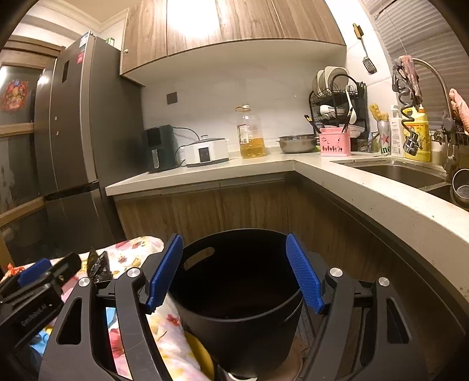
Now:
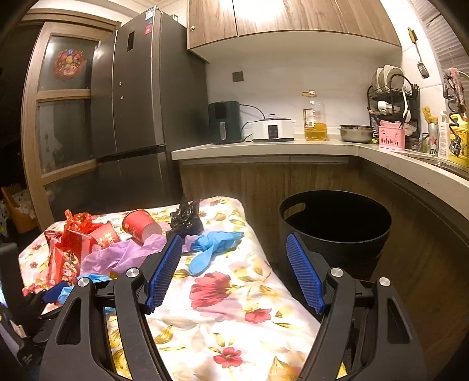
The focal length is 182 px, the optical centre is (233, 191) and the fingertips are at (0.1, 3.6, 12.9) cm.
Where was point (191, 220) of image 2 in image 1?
[99, 275]
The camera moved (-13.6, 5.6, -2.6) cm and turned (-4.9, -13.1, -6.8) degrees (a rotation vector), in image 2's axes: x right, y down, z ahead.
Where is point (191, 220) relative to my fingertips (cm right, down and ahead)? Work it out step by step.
Match in image 1: (99, 275)
Lens distortion: too large to triangulate
Estimated depth ≈ 36.1 cm
Right of the camera ≈ -8.6 cm
Down from the camera ≈ 6.0 cm
From the fingertips = (right, down, depth) - fingertips = (-8.6, 6.0, 36.1) - (0.1, 3.6, 12.9) = (-8.7, 2.4, 23.2) cm
Between the fingers? no
